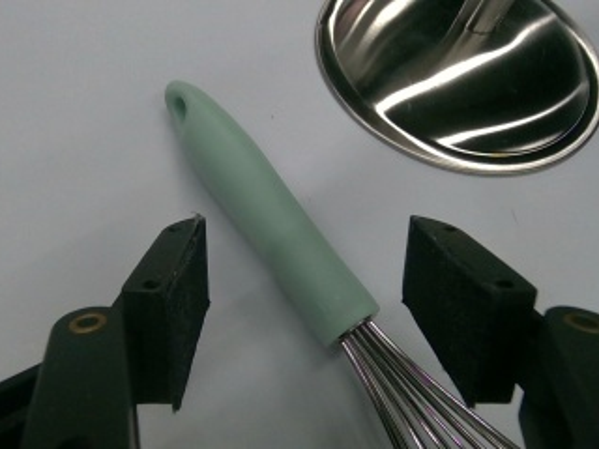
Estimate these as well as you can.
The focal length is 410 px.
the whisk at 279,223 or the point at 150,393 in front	The point at 150,393.
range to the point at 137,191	6 inches.
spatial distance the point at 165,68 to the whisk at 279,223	4 inches.
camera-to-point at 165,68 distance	8 inches.
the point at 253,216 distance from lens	6 inches.
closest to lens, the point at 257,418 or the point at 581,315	The point at 581,315.
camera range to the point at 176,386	3 inches.
